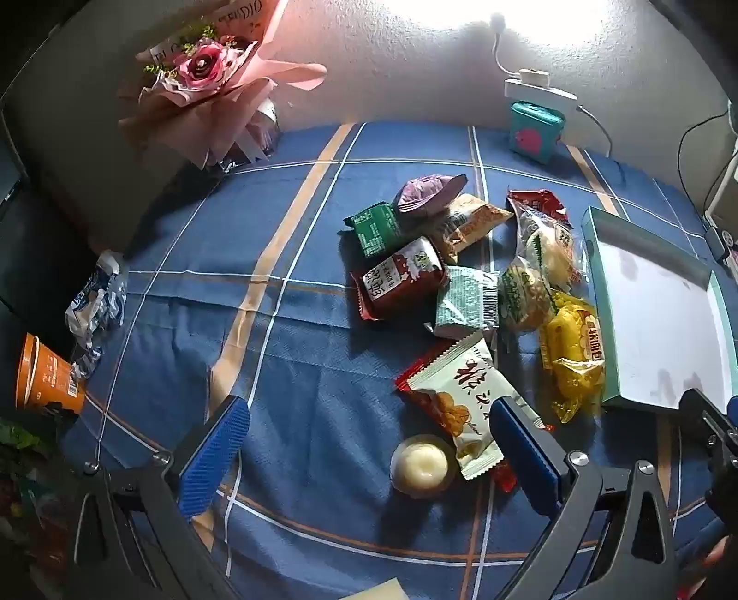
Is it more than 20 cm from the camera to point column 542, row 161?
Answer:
yes
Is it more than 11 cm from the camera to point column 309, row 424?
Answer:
yes
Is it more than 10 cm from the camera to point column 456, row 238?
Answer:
yes
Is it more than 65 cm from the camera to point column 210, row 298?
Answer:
no
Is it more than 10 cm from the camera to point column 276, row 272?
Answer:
yes
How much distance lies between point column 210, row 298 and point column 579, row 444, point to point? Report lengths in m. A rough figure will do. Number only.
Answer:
0.39
